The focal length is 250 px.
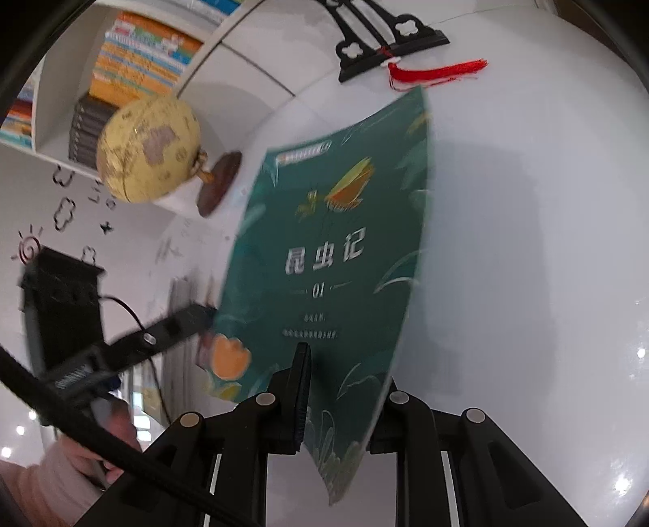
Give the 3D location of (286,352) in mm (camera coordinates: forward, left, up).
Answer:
(140, 24, -38)

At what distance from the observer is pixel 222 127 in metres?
0.377

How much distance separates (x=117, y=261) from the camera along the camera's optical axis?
47.26 inches

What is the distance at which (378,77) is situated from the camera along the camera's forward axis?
0.209 metres

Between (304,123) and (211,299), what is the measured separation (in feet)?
0.806

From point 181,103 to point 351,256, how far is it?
0.383 metres

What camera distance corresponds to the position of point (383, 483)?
10.9cm

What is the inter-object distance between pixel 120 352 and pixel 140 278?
1694 mm

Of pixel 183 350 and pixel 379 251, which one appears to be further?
pixel 183 350

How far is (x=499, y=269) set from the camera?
0.346 ft

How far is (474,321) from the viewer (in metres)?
0.108

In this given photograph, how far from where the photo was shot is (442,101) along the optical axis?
0.148 m

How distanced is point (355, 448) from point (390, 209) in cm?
10.4

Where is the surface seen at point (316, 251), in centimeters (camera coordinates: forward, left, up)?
(14.8, 0.7, 2.1)

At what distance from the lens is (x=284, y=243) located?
6.65 inches

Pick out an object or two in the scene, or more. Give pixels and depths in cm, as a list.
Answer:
- tabletop (527, 243): 9.7 cm

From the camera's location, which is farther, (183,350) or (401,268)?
(183,350)

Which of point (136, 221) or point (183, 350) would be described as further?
point (136, 221)
